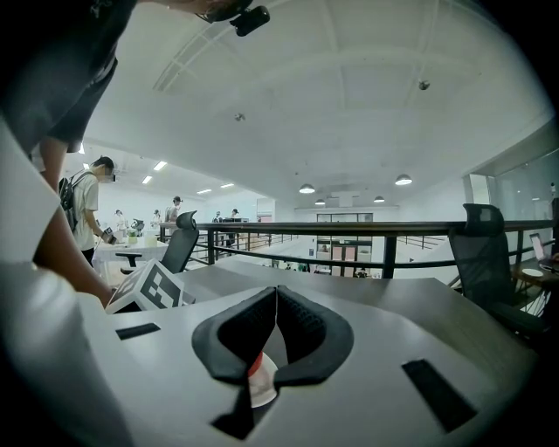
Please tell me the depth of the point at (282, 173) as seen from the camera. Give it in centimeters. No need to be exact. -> about 492 centimeters
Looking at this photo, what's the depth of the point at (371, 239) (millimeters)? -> about 6628 millimeters
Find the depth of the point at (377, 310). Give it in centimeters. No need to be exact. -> about 30 centimeters
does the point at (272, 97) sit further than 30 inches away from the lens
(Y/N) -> Y
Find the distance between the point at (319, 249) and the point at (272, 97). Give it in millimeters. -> about 6590 millimeters
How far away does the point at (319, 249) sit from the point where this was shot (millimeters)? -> about 6785 millimeters
